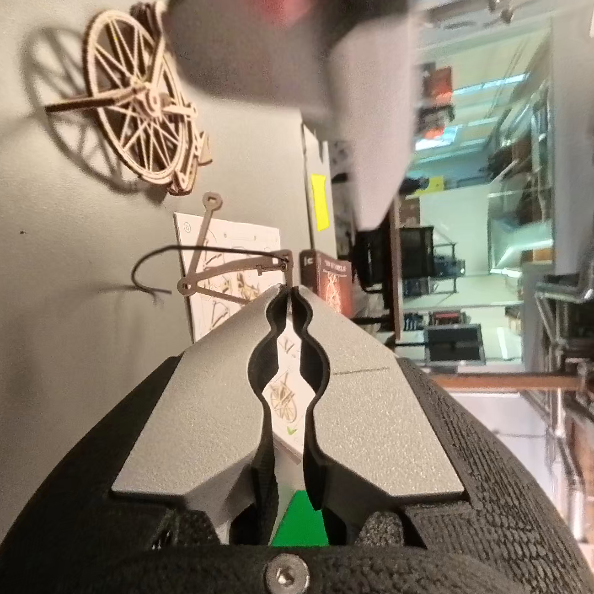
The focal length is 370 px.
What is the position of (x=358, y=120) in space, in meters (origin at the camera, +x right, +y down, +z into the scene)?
(0.014, -0.040, 0.090)

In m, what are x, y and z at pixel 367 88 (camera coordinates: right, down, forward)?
(0.015, -0.044, 0.083)

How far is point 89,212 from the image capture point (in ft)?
0.516

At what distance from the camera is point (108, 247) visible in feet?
0.541

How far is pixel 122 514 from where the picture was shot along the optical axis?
0.192ft

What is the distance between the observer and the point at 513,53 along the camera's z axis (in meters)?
5.139

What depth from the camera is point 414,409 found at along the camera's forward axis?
8.0 cm

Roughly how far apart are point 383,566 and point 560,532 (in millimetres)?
31

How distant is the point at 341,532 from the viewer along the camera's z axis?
0.907ft

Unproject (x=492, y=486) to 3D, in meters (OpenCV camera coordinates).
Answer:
(0.035, 0.034, 0.064)

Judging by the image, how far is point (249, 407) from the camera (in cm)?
8.0

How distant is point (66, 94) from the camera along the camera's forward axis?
15.4 cm

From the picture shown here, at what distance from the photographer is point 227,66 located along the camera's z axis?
0.093 meters
